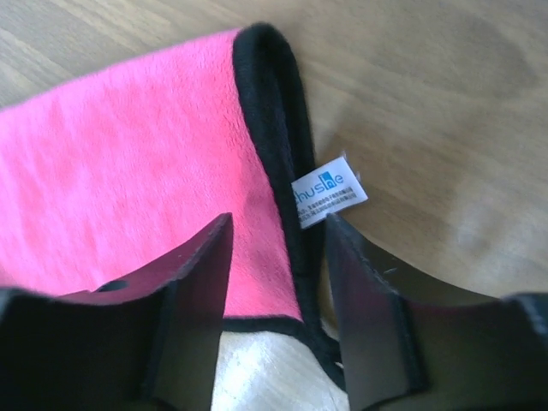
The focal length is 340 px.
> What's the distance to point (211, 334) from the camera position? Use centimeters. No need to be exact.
10 centimeters
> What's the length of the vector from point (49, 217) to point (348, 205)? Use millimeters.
182 millimeters
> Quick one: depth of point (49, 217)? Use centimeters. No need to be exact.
21 centimeters
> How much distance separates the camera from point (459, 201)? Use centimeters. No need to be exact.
13 centimeters
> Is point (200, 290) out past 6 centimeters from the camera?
yes
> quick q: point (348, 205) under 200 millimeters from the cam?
yes
